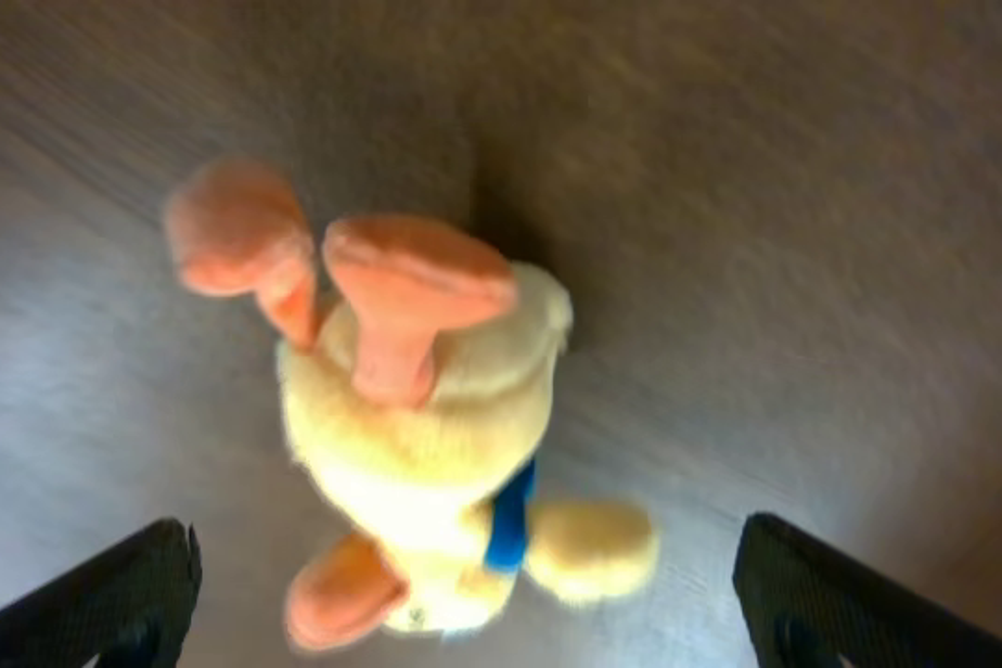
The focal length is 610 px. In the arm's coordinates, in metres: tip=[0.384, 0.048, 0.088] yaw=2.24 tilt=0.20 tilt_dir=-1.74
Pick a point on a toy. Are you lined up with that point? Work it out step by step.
Toy: at (418, 359)
Where the gripper would land: (493, 431)
Offset right in the image: about -0.014 m
Offset up in the image: about 0.020 m
Image right, in the arm's axes = (cos(yaw), sin(yaw)) = (cos(2.24), sin(2.24)) = (-0.620, 0.784)
Image up, in the arm's axes = (-sin(yaw), cos(yaw)) = (-0.784, -0.620)
Move = offset right * image right + offset up * image up = -0.014 * (-0.620, 0.784) + 0.020 * (-0.784, -0.620) = (-0.007, -0.023) m
Target = tip + move = (0.384, 0.048) + (-0.007, -0.023) = (0.377, 0.025) m
Length of the move = sqrt((-0.007)^2 + (-0.023)^2) = 0.024 m
Lined up (within 0.02 m)? 0.024 >= 0.02, so no
